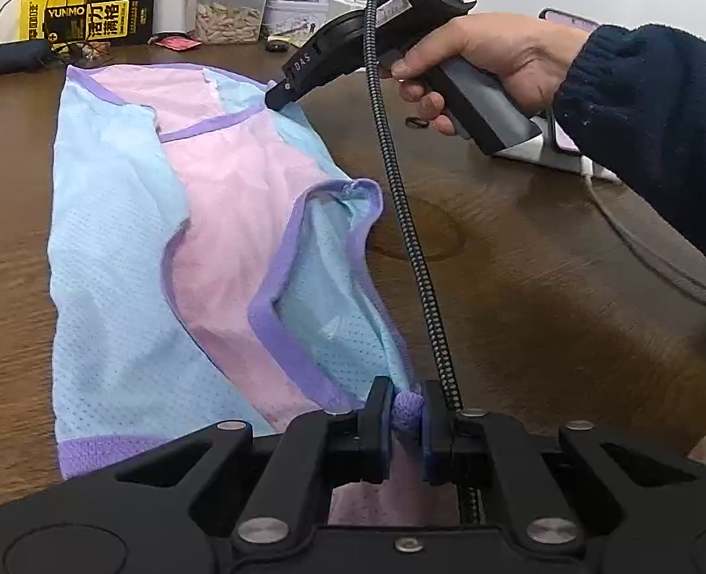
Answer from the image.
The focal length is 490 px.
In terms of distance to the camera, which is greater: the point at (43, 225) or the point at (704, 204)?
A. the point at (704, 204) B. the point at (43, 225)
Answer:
B. the point at (43, 225)
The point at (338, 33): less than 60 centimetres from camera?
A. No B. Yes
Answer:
B. Yes
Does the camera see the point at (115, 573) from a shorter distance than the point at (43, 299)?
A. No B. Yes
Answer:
B. Yes
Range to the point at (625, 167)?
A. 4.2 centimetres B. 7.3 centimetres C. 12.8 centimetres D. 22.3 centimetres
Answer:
D. 22.3 centimetres
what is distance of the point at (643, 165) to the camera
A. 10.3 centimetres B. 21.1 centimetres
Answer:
B. 21.1 centimetres
